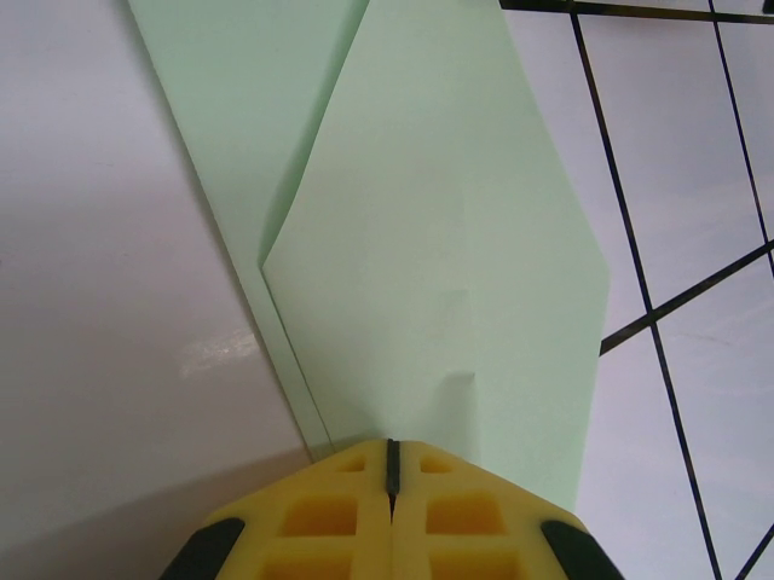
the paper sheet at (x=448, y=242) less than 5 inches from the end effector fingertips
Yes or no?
yes

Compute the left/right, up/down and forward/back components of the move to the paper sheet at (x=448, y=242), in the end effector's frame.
0.5 inches right, 1.3 inches up, 1.4 inches forward

